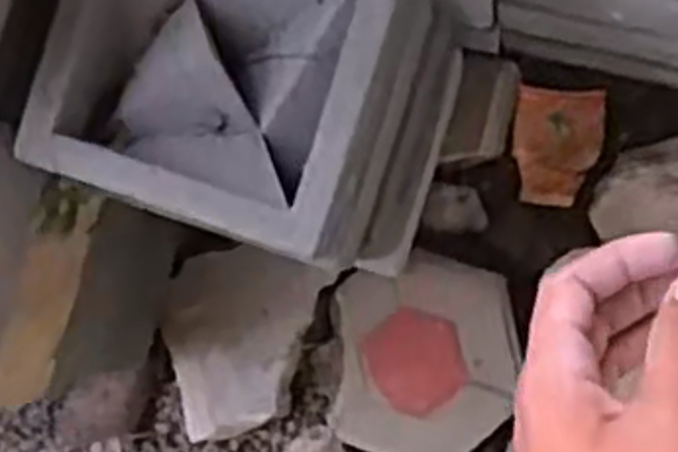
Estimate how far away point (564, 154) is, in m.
1.109
